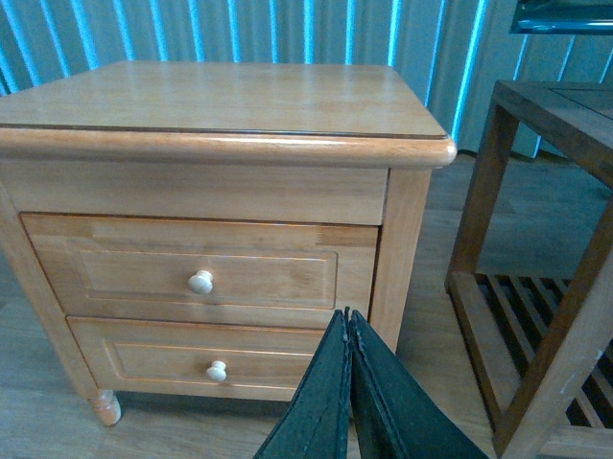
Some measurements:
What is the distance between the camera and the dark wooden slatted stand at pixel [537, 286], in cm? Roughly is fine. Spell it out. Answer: Eighty-two centimetres
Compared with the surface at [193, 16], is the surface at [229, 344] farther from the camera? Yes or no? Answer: No
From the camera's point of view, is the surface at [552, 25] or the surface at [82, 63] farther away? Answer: The surface at [82, 63]
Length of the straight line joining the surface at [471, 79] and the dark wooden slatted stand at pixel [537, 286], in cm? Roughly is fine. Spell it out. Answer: One hundred two centimetres
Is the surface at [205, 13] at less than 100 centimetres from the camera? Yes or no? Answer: No
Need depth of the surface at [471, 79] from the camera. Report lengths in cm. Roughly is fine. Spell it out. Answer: One hundred fifty-two centimetres
